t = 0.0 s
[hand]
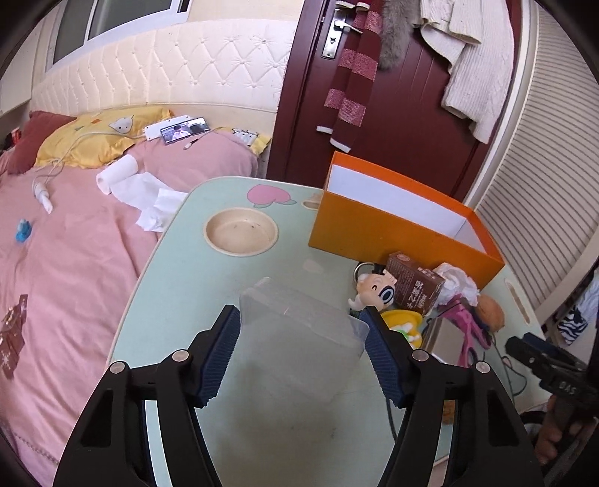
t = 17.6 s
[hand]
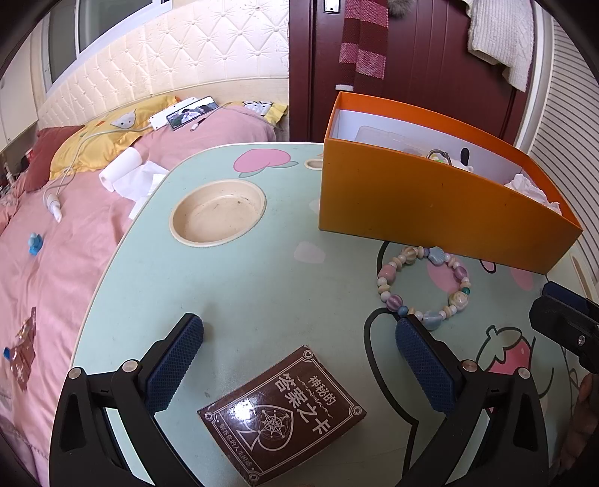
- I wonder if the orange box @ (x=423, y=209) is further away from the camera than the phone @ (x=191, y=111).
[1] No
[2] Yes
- 1
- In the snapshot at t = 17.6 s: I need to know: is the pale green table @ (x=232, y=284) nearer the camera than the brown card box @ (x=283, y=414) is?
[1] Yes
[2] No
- 2
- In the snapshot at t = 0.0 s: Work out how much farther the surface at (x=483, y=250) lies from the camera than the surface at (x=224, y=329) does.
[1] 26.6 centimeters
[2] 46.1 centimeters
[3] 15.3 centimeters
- 3
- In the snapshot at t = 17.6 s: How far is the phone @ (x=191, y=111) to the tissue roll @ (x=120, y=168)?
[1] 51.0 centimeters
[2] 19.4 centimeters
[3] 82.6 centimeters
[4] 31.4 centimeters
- 4
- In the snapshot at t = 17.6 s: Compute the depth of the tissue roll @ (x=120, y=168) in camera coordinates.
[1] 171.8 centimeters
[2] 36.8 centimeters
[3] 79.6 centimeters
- 2
